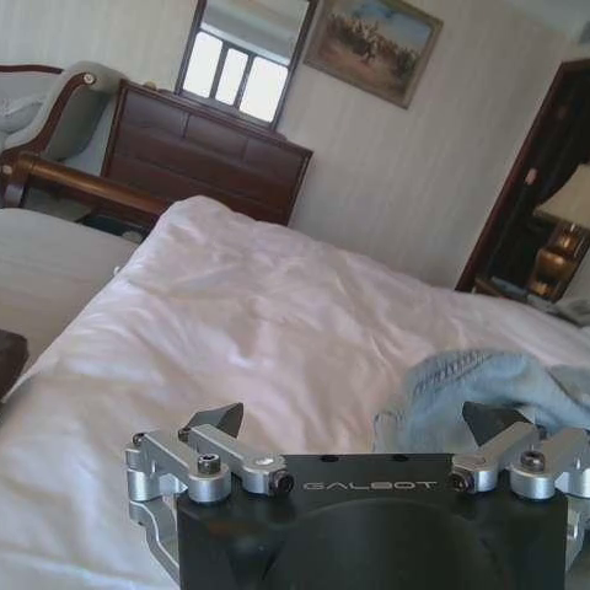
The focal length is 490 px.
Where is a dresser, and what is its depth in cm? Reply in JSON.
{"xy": [175, 150], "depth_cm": 286.9}
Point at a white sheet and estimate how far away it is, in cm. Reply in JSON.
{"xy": [230, 307], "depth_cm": 80.1}
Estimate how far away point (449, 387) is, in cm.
29.3
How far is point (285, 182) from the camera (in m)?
3.04
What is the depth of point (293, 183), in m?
3.06
